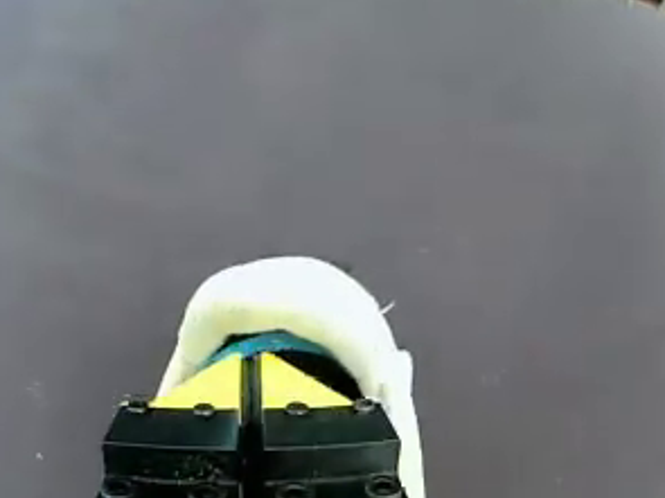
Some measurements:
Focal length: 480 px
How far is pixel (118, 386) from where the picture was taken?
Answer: 20.1 cm
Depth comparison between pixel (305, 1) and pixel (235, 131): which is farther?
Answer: Pixel (305, 1)
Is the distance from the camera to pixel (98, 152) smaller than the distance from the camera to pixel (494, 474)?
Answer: No
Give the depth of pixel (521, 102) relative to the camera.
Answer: 27.4 cm
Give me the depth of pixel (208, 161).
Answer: 24.8 cm
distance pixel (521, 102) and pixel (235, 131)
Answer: 17.7 cm
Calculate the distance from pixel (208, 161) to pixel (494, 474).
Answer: 21.6 cm
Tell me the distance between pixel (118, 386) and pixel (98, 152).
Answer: 13.6 cm
